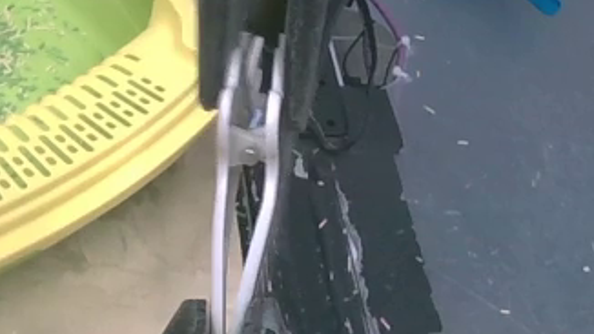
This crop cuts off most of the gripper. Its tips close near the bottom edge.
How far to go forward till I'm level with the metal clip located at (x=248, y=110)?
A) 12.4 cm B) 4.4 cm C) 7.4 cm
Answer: B
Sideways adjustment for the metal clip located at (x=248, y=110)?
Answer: right 0.3 cm
